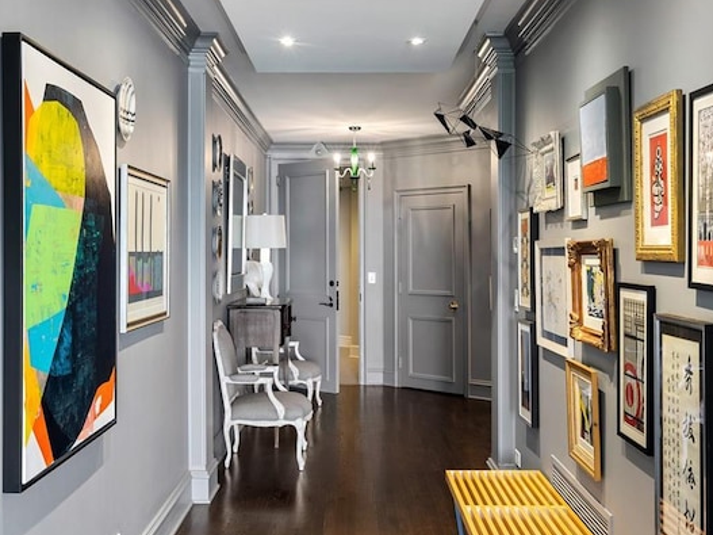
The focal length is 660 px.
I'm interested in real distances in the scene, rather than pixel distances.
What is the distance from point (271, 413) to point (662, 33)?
3135 mm

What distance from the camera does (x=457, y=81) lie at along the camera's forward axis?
184 inches

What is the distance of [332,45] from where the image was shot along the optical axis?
3277mm

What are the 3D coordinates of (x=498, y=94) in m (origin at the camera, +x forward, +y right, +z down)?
(3.75, 0.81, -0.99)

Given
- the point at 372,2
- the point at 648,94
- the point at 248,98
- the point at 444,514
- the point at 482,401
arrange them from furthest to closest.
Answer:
the point at 482,401 > the point at 248,98 > the point at 444,514 > the point at 372,2 > the point at 648,94

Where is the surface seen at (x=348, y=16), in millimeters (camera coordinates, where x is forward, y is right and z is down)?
(2894, -36, -1101)

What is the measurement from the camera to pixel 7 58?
1.69 metres

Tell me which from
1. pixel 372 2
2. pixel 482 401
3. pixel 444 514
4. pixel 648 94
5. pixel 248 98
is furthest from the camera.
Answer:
pixel 482 401

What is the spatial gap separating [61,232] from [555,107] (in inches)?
85.7

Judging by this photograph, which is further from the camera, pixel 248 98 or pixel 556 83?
pixel 248 98

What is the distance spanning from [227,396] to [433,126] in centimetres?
332

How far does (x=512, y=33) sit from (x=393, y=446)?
2912mm

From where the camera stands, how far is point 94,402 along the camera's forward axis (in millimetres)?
2193

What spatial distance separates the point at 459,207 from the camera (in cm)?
656

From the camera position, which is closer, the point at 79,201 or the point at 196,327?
the point at 79,201

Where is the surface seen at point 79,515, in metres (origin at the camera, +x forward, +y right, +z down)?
(2.17, -0.92, 0.82)

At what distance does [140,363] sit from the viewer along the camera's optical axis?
279cm

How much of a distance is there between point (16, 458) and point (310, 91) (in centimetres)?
378

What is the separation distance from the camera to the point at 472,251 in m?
6.44

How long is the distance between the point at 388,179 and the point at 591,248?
474 centimetres

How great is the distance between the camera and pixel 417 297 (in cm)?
687

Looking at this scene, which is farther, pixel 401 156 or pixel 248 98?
pixel 401 156

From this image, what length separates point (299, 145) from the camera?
707 centimetres
